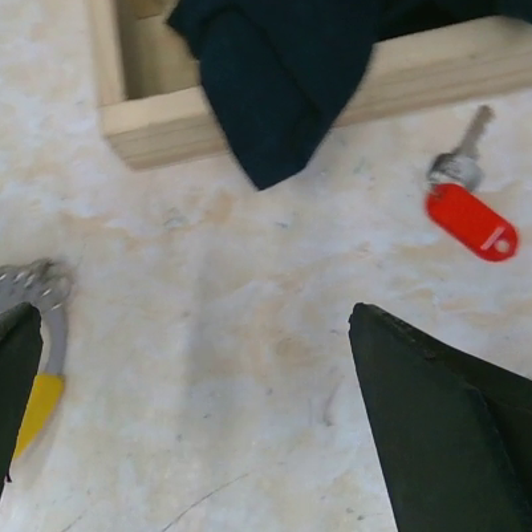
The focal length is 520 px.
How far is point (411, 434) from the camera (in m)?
0.106
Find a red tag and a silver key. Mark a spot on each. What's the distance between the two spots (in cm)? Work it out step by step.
Red tag: pixel (455, 210), depth ≈ 25.6 cm
Silver key: pixel (458, 165), depth ≈ 26.4 cm
Gap in the image plane ≈ 2.4 cm
Depth gap = 26.4 - 25.6 = 0.8 cm
Distance = sqrt(gap in the image plane^2 + depth gap^2) = sqrt(2.4^2 + 0.8^2) = 2.5 cm
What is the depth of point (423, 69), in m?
0.230
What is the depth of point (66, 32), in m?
0.323
